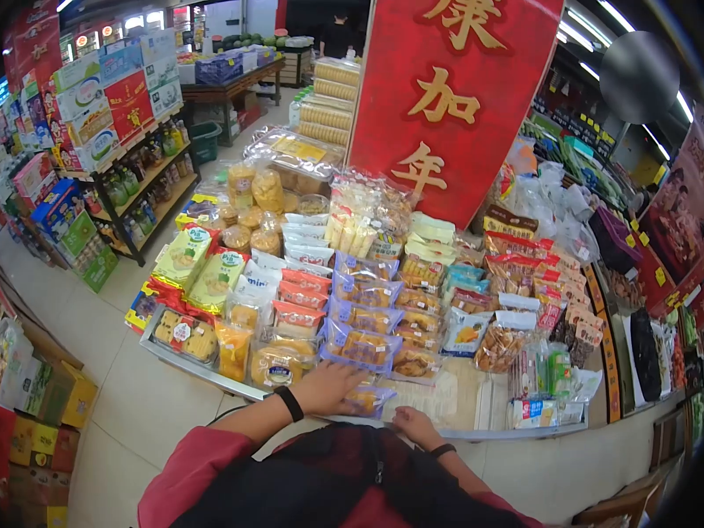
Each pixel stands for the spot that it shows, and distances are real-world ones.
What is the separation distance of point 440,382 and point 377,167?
68.3 cm

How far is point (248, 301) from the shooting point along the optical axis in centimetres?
64.9

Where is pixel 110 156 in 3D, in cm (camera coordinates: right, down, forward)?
(-127.9, -57.8, 92.2)

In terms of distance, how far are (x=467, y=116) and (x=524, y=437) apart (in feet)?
3.142

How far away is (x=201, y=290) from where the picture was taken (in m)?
0.638

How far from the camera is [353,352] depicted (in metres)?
0.598

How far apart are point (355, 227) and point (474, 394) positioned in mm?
631

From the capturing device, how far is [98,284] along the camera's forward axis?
120.6 cm

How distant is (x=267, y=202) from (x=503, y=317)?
792 millimetres

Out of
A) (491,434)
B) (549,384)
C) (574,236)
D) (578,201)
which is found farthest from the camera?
(578,201)

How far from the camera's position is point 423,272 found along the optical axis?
0.853 metres

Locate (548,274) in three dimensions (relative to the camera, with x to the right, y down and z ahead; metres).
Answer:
(0.757, 0.044, 0.833)

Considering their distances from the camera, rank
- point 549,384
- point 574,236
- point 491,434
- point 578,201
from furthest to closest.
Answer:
point 578,201
point 574,236
point 549,384
point 491,434

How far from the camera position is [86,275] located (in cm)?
111.3

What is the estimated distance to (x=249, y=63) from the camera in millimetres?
1984

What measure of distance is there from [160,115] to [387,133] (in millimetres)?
1488

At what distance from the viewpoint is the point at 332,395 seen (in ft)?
1.493

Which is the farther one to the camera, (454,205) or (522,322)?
(454,205)

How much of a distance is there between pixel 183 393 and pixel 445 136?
4.968ft

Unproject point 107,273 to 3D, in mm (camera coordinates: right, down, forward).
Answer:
(-1635, 71, 1261)

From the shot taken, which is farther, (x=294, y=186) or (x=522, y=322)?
(x=294, y=186)

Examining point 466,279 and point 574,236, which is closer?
point 466,279

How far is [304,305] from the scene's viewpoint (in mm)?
683
